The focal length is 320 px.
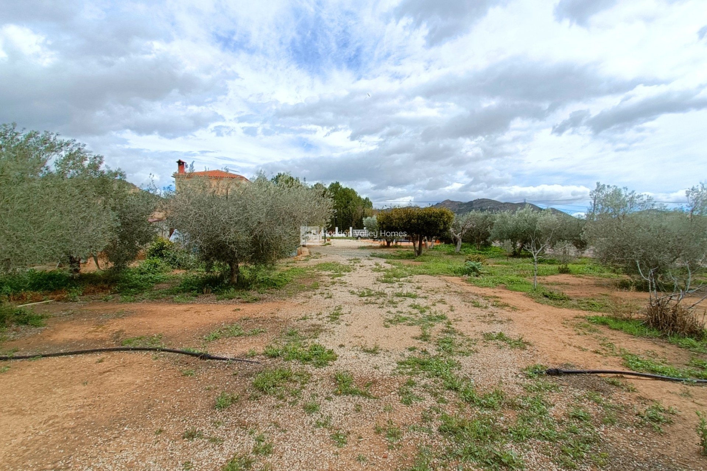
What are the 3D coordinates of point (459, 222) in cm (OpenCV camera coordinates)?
(882, -112, 2666)

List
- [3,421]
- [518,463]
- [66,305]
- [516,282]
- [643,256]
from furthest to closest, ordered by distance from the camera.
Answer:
[516,282], [643,256], [66,305], [3,421], [518,463]

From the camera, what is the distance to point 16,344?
17.0ft

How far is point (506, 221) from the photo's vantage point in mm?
22312

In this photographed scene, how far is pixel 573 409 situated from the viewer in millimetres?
3418

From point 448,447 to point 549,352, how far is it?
315 cm

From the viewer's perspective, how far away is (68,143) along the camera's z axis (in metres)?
8.52

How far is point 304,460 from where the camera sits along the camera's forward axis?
267cm

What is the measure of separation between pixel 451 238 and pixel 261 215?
22818 millimetres

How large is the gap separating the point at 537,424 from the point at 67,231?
30.0ft

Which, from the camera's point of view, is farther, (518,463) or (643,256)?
(643,256)

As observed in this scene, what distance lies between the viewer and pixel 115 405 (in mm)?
3453

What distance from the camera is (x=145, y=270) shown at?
12359 mm

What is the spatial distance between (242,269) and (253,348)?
8365 millimetres

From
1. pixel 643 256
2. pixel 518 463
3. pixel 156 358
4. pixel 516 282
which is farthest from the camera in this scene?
pixel 516 282

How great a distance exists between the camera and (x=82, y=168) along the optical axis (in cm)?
864

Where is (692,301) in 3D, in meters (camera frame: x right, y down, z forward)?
(9.45, 1.84, 8.95)

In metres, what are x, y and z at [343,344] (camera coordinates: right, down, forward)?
(-0.17, 1.80, 5.26)

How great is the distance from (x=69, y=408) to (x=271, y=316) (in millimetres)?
3835

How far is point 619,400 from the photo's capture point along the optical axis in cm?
362

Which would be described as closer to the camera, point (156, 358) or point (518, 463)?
point (518, 463)

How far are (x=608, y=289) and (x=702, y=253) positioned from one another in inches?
97.3
